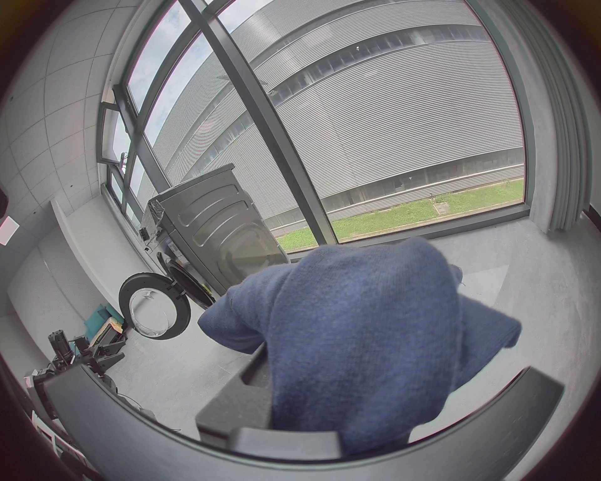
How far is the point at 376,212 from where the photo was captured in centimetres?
97.7

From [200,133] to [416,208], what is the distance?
5.394ft

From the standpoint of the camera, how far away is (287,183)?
0.891 m

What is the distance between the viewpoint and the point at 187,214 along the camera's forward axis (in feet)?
1.552

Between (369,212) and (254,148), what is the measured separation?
84.9 cm

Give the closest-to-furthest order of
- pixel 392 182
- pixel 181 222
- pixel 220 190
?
pixel 181 222
pixel 220 190
pixel 392 182

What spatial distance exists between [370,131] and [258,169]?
28.67 inches

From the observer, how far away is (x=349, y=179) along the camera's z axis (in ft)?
3.008

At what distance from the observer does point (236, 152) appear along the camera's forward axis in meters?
1.010

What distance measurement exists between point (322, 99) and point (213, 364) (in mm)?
1663

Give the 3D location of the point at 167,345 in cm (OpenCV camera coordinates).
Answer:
(-127.8, 101.6, 110.5)

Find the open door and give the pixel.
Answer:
(155, 305)

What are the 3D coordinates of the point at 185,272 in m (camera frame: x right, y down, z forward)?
(-0.472, 0.136, 0.573)

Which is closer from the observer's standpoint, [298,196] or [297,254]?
[298,196]

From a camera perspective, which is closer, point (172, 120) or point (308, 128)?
point (308, 128)

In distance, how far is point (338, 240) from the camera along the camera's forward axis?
1.188 meters

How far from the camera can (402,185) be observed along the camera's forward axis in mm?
825

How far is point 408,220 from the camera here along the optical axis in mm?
927

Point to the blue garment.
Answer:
(369, 337)
